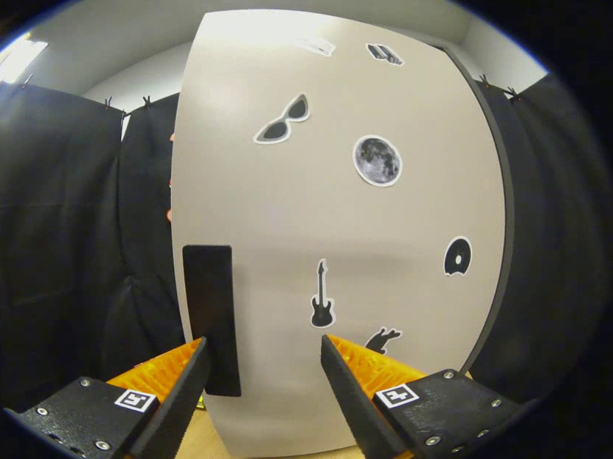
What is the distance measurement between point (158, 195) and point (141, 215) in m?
0.12

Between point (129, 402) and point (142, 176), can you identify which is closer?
point (129, 402)

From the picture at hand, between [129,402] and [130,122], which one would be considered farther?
[130,122]

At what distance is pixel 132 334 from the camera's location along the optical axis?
735 mm

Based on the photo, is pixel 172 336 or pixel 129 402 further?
pixel 172 336

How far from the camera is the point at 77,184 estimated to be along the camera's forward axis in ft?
2.00

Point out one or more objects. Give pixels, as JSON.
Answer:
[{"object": "dark upright handle", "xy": [211, 311]}, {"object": "round black disc", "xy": [457, 255]}, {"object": "black cloth wall", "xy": [26, 239]}, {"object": "guitar", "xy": [321, 295]}, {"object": "shoe cabinet door", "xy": [347, 217]}, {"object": "moon", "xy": [378, 160]}]

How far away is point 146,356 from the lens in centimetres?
75.5

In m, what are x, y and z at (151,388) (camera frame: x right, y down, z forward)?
(-0.065, 0.082, 0.066)

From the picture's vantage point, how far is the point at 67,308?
0.52m

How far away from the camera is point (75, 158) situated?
58.9 centimetres

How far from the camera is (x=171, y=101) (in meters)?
0.74

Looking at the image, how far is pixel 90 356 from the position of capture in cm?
55.7

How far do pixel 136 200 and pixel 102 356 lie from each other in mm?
819

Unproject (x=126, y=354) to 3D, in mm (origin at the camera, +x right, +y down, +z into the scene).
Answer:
(-761, 633, 690)

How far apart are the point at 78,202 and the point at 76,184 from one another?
9.0 cm

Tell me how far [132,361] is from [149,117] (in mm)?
1249

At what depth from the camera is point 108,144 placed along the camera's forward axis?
28.81 inches
